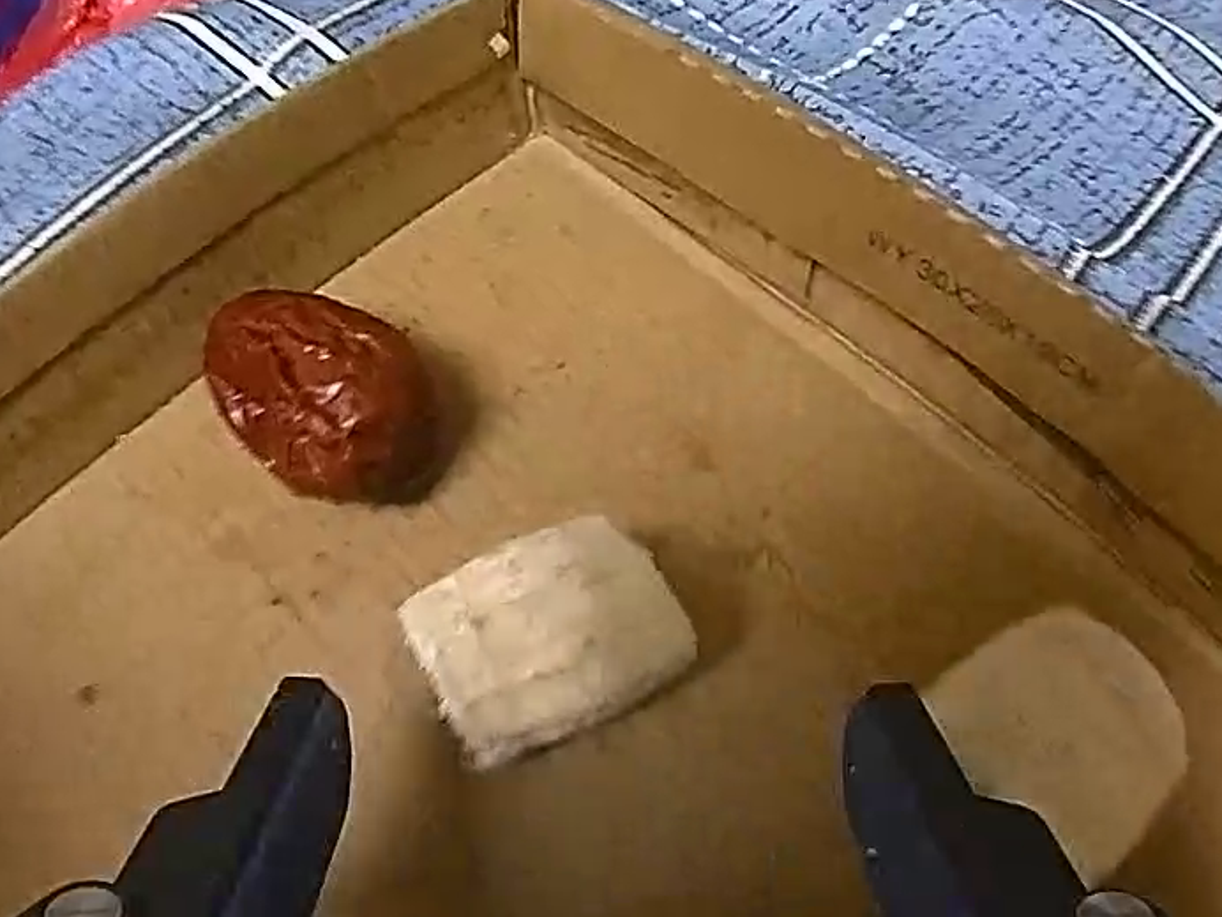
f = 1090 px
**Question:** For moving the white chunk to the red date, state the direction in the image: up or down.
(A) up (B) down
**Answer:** A

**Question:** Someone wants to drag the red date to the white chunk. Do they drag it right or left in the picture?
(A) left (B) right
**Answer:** B

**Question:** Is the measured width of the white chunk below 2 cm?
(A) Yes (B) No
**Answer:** B

